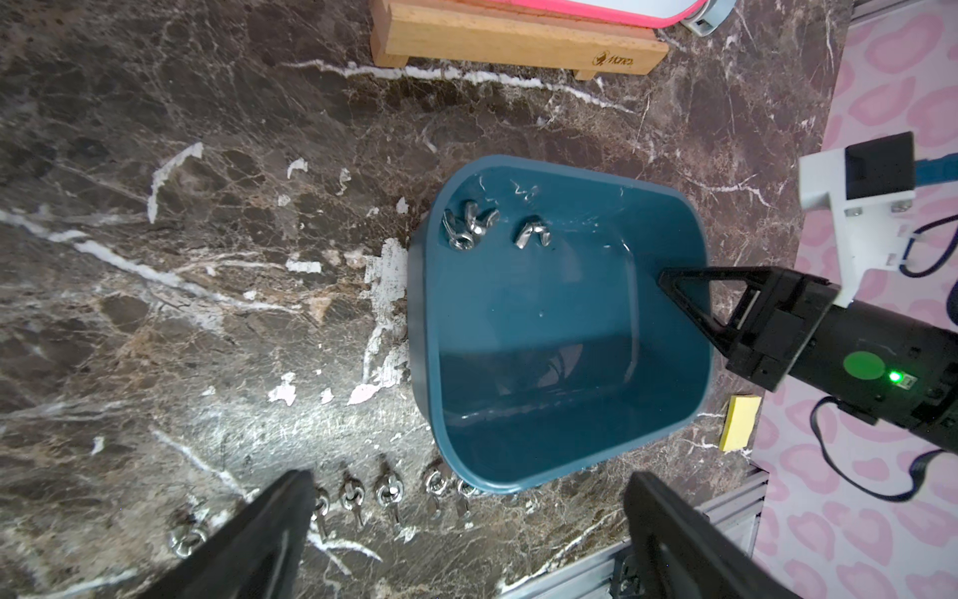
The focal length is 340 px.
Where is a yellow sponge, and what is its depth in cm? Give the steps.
Location: (739, 422)
Edges: (732, 451), (746, 394)
Size in the image = √((746 − 732)² + (451 − 394)²) = 59 px
Real size ≈ 8.3 cm
Depth = focal length × real size ÷ size in the image = 340 × 8.3 ÷ 59 = 47.8 cm
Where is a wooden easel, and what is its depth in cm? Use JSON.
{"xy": [518, 41], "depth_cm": 17.3}
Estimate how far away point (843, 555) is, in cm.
52.9
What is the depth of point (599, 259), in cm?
29.8
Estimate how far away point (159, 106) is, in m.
0.154
